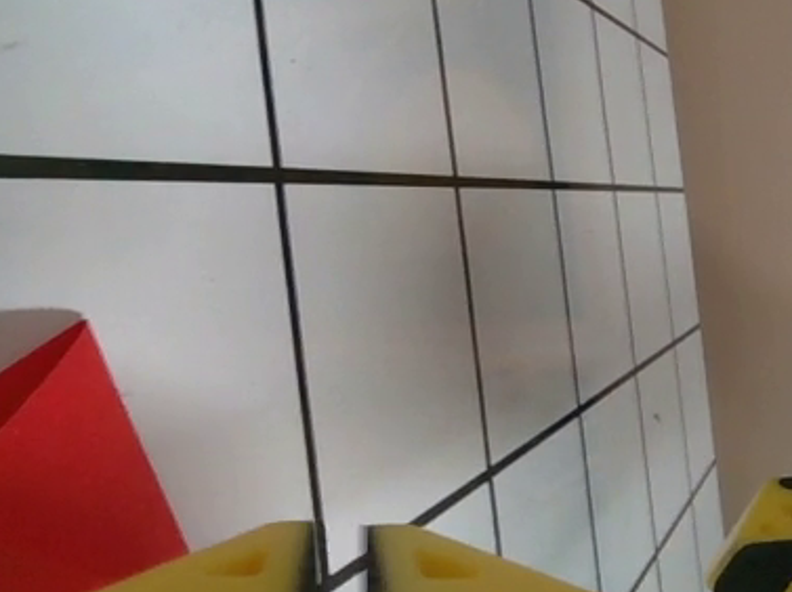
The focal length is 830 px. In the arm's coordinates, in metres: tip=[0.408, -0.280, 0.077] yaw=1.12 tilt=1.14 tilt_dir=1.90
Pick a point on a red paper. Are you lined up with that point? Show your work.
Red paper: at (47, 431)
Going straight down, the gripper lands at: (18, 534)
Error right in the image ≈ 0.004 m
Error up in the image ≈ 0.015 m
Image right, in the arm's axes = (cos(yaw), sin(yaw)) = (cos(1.12), sin(1.12)) = (0.436, 0.900)
Image up, in the arm's axes = (-sin(yaw), cos(yaw)) = (-0.900, 0.436)
Move = error right * image right + error up * image up = 0.004 * (0.436, 0.900) + 0.015 * (-0.900, 0.436) = (-0.012, 0.010) m
New position = tip + move = (0.408, -0.280) + (-0.012, 0.010) = (0.396, -0.270) m
Length of the move = sqrt((-0.012)^2 + 0.010^2) = 0.016 m
Lined up (within 0.02 m)? 0.016 < 0.02, so yes
